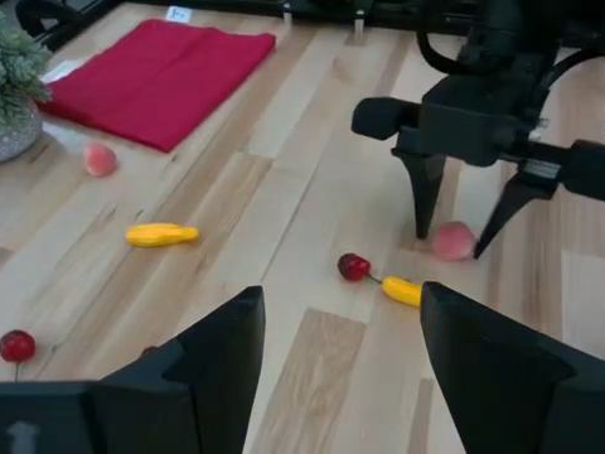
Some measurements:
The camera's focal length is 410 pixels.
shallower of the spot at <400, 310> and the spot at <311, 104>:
spot at <400, 310>
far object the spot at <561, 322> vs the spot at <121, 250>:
spot at <121, 250>
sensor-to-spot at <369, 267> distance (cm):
31.7
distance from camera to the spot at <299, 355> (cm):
28.8
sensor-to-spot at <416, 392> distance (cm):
26.6
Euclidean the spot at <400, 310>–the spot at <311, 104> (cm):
27.3
